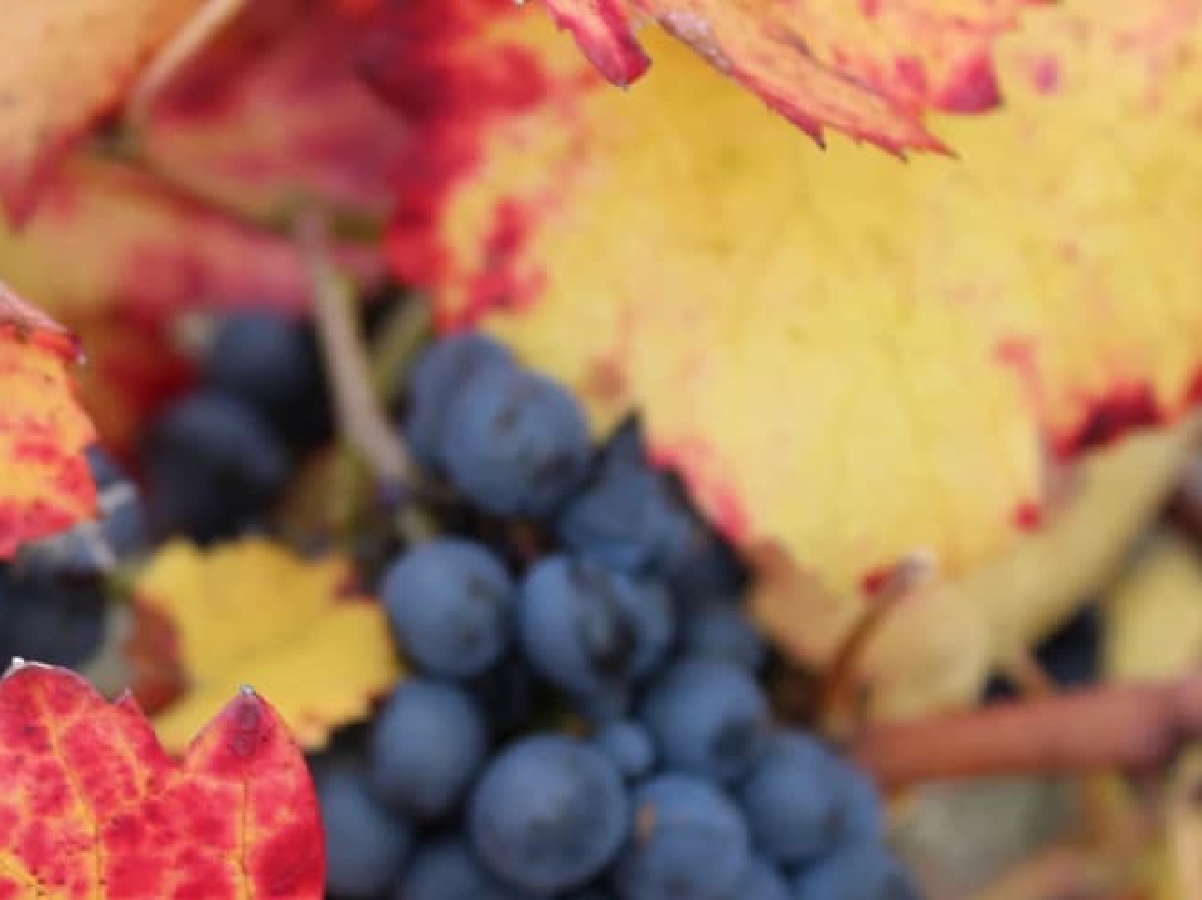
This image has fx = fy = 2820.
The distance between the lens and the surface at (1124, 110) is 25.2 centimeters.
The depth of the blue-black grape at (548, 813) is 23.8 centimeters.
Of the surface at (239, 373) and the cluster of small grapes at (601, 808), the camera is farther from the surface at (239, 373).
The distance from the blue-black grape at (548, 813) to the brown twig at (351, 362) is 6.3 centimeters.
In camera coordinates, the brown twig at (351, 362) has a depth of 28.1 centimeters.
